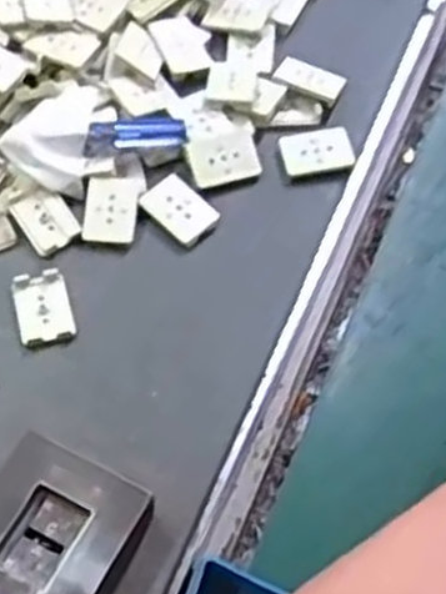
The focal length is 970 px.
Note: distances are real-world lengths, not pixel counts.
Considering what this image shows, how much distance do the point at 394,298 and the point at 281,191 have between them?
0.279 ft

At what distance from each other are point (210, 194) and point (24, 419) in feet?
0.523

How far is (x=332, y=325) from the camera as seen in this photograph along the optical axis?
1.811 feet

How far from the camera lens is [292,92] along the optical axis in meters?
0.559

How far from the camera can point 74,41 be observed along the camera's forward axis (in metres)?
0.548

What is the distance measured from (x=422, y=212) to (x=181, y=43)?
17.0cm

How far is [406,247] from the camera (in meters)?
0.559

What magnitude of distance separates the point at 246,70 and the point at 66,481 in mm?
274

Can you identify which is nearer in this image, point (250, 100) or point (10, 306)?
point (10, 306)

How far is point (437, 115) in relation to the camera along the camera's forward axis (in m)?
0.620

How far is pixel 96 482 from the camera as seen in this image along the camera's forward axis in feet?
1.368

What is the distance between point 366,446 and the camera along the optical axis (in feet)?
1.657

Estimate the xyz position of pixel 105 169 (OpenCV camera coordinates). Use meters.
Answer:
(-0.064, -0.069, 0.525)

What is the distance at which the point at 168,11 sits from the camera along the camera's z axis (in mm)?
573

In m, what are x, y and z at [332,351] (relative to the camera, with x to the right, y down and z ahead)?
(0.060, 0.030, 0.538)

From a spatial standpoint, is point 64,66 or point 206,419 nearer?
point 206,419

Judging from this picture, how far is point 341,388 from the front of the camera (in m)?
0.515

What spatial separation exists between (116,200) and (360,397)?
0.164 m

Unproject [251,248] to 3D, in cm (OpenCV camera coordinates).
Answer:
(1.5, -2.5, 51.6)

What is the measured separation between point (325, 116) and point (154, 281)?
5.60 inches
